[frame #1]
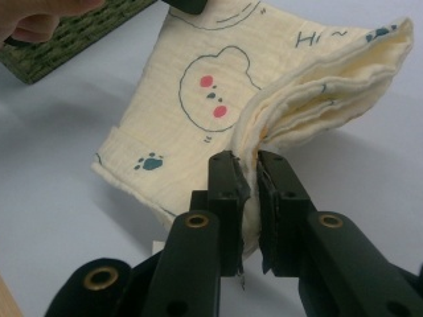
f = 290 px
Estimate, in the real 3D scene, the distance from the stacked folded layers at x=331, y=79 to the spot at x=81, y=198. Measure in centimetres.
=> 18.7cm
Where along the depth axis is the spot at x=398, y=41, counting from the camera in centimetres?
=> 12.4cm
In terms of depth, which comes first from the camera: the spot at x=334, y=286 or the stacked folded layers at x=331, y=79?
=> the spot at x=334, y=286
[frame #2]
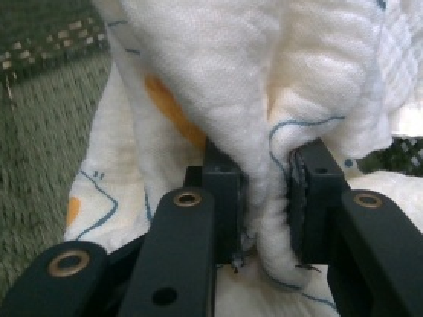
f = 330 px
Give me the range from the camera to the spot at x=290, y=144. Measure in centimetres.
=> 9.0cm
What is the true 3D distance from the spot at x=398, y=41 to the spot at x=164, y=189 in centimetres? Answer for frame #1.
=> 13.0cm
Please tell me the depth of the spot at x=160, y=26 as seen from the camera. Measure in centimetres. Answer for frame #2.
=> 7.6cm
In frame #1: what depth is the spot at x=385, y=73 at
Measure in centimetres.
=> 11.7cm
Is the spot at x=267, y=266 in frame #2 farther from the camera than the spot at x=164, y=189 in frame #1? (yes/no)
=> no
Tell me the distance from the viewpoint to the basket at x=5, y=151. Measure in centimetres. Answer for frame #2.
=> 24.8cm
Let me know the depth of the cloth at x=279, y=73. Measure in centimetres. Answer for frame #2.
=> 8.8cm
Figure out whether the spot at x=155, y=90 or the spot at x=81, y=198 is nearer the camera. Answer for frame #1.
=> the spot at x=155, y=90
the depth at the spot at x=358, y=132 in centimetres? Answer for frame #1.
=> 19.9cm
